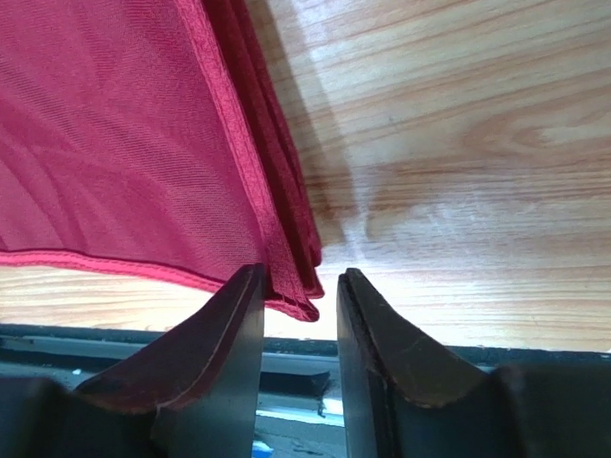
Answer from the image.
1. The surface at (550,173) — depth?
about 11.6 centimetres
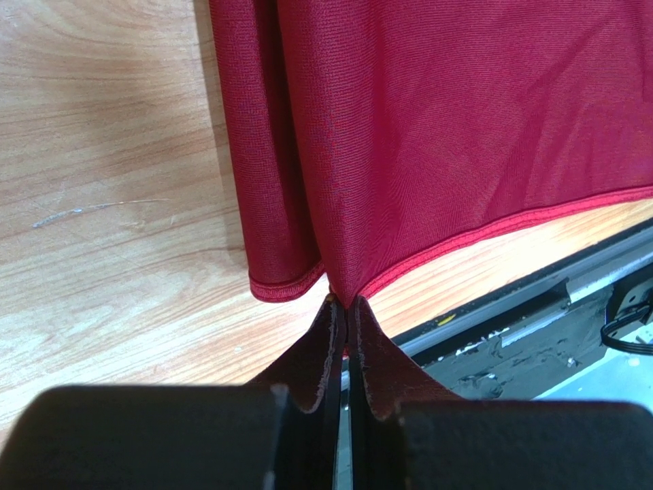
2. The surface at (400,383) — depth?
about 7.7 centimetres
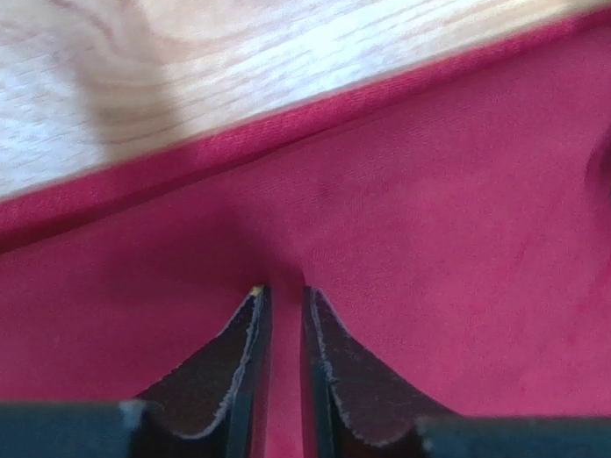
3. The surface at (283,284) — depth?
about 15.3 centimetres
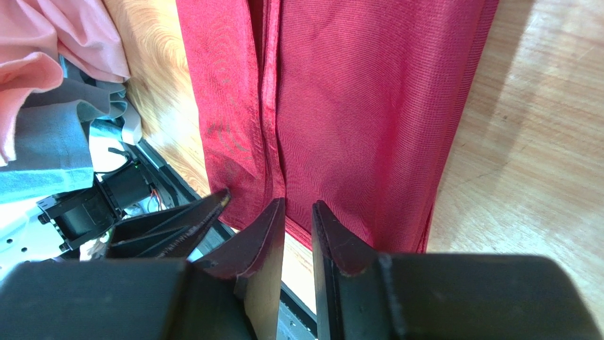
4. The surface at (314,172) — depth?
about 16.3 centimetres
